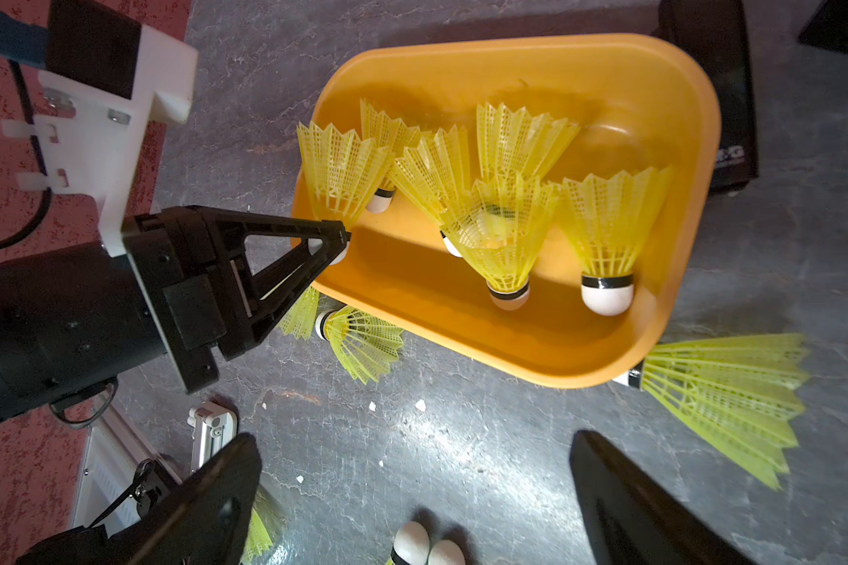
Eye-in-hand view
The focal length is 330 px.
How would you describe where the neon yellow shuttlecock at (609, 210) is, relative to the fingers, on all three gripper axes in centimeters?
right 9.8 cm; up 3.7 cm; forward 9.8 cm
